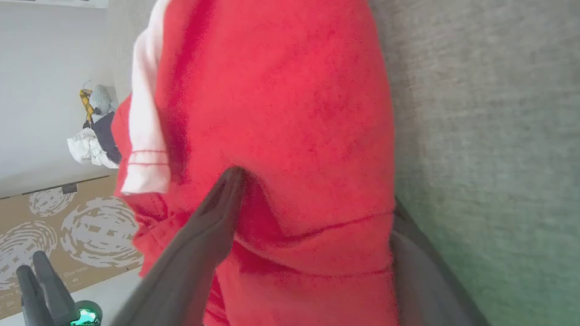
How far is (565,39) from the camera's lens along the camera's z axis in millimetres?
61

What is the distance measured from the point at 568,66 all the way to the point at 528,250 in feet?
0.16

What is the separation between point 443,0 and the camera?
0.253ft

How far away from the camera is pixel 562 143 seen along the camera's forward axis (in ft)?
0.22

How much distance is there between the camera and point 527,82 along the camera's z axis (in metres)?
0.07

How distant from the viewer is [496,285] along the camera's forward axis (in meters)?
0.09

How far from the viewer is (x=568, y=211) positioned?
0.07m

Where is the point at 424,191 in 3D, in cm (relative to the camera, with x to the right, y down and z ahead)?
(4.4, 0.9, 9.7)

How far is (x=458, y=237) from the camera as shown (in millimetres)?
92

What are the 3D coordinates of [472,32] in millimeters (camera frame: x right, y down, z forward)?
(47, -34, 74)

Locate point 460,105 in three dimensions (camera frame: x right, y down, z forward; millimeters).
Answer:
(47, -16, 81)

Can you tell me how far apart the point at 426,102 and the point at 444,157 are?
1.7 centimetres

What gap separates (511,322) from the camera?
88mm

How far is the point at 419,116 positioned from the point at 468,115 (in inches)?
0.55

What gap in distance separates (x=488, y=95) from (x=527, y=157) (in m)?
0.02

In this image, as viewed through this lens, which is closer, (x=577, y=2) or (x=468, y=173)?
(x=577, y=2)

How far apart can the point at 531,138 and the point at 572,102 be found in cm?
1.1

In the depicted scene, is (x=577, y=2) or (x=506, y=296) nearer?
(x=577, y=2)

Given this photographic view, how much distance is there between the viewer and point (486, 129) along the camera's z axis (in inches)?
3.08
